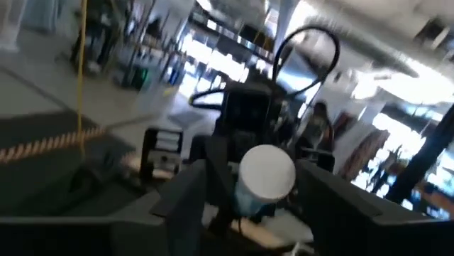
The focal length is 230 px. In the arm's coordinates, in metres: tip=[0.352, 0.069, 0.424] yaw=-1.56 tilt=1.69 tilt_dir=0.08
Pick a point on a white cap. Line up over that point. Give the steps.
White cap: pixel (267, 173)
Spot straight below the gripper: (250, 170)
Gap right in the image: about 0.007 m
Gap up in the image: about -0.001 m
Image right, in the arm's axes = (cos(yaw), sin(yaw)) = (cos(-1.56), sin(-1.56)) = (0.011, -1.000)
Image up, in the arm's axes = (-sin(yaw), cos(yaw)) = (1.000, 0.011)
Move = gap right * image right + gap up * image up = 0.007 * (0.011, -1.000) + (-0.001) * (1.000, 0.011) = (-0.001, -0.007) m
New position = tip + move = (0.352, 0.069) + (-0.001, -0.007) = (0.351, 0.062) m
Length of the move = sqrt((-0.001)^2 + (-0.007)^2) = 0.007 m
Lined up already (within 0.02 m)? 0.007 < 0.02, so yes
